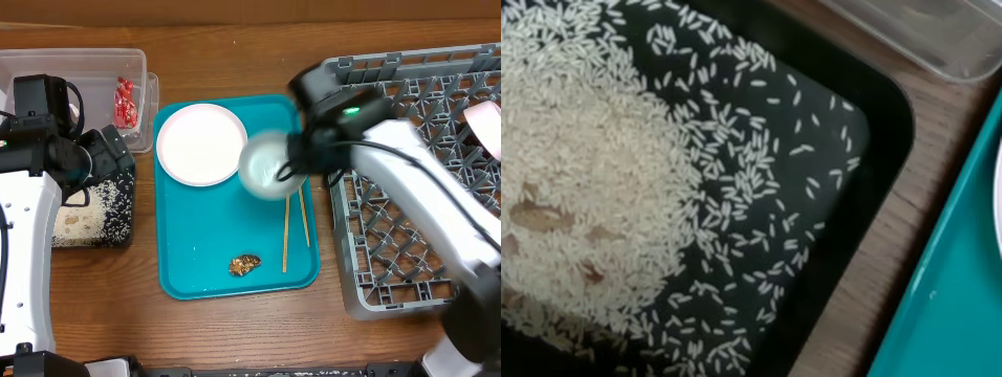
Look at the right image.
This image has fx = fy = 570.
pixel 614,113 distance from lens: 10.6 in.
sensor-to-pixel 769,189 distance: 10.7 in.
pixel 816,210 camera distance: 10.7 in.
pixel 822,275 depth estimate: 10.5 in.
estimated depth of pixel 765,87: 10.6 in.
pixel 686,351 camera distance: 10.8 in.
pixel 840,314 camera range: 10.9 in.
